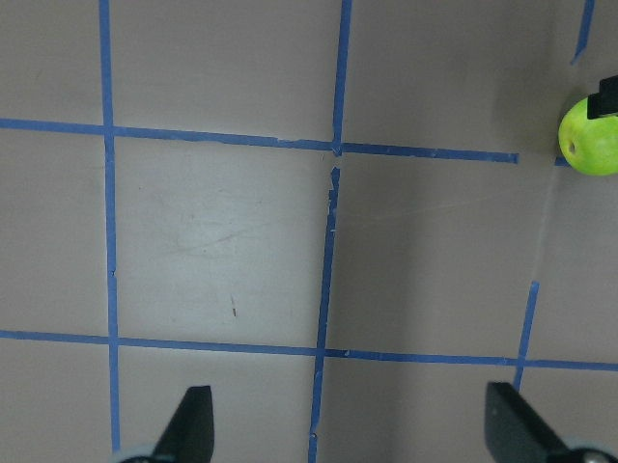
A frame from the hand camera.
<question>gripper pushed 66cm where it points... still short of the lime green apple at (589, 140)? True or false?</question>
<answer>false</answer>
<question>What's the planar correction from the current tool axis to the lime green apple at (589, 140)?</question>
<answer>The gripper should go 24.5cm right and 11.5cm up.</answer>
